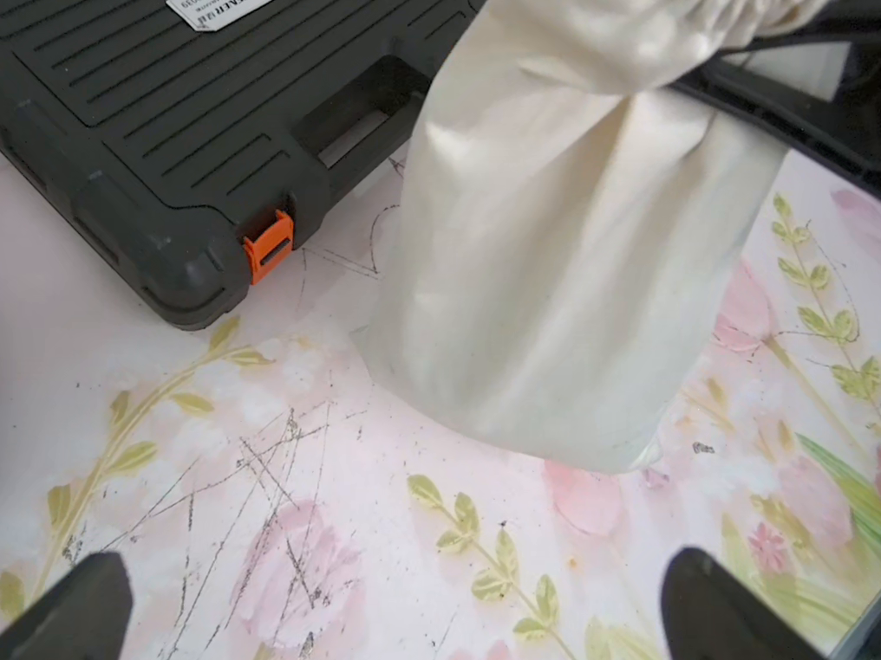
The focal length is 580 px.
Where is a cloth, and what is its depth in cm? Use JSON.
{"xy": [588, 189], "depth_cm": 17.0}
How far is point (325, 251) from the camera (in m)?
0.437
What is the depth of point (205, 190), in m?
0.349
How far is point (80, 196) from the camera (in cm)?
33.8
